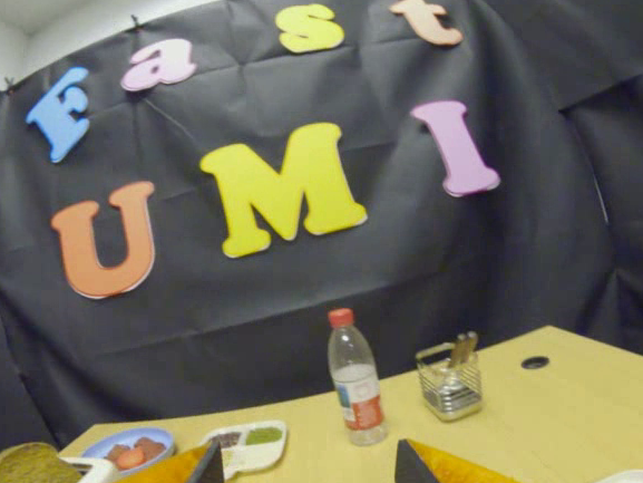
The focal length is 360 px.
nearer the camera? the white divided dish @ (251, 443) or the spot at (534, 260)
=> white divided dish @ (251, 443)
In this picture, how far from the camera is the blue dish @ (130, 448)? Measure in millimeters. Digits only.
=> 470
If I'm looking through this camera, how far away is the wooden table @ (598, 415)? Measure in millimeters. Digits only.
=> 315
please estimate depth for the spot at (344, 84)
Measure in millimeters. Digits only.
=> 909
